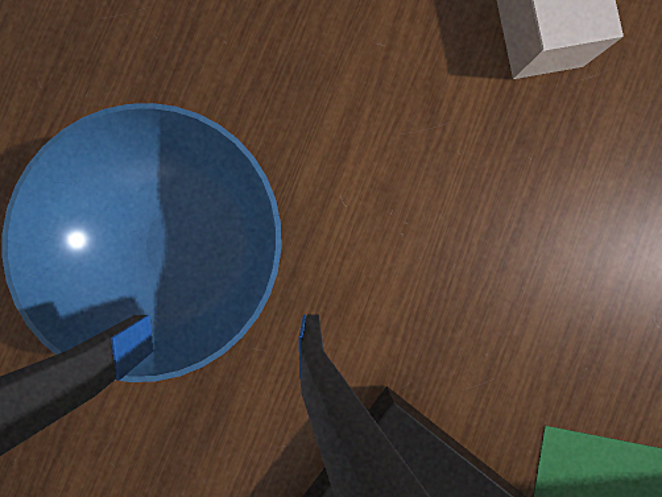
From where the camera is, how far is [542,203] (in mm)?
196

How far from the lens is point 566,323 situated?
193mm

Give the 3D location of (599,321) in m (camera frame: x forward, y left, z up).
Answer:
(0.193, -0.193, -0.052)

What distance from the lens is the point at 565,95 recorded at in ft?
0.650

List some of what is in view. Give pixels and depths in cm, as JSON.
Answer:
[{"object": "block", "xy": [557, 30], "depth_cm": 17.0}, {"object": "bowl", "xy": [143, 236], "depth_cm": 19.0}]

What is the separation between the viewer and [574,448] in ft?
0.622

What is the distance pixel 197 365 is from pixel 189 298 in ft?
0.200

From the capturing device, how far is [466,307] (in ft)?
0.634

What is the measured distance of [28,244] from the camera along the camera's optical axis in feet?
0.498

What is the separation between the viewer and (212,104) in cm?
19.8

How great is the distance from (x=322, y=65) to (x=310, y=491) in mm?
303

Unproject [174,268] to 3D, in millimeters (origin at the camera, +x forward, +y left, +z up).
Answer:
(190, 111, -14)

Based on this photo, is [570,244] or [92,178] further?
[570,244]

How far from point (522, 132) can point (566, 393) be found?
19.1 centimetres

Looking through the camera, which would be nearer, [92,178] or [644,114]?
[92,178]

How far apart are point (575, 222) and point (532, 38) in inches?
5.07

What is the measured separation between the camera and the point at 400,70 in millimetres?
199
